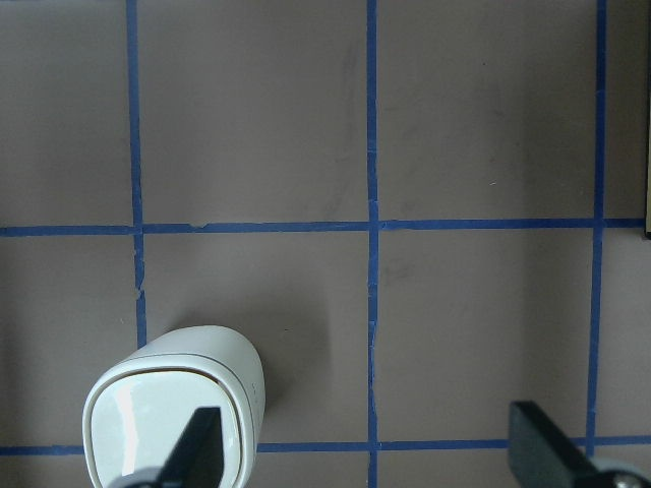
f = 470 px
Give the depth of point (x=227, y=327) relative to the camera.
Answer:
479 mm
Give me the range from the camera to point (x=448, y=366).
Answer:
499 mm
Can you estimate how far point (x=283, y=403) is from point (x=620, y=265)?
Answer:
384 mm
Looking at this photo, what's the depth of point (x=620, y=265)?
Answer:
492 mm
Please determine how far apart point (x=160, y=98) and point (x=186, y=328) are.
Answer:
233 mm
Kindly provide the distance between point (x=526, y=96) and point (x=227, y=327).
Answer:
385 mm
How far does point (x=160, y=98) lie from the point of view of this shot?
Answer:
472 mm
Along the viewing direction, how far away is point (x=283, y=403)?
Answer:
500 mm
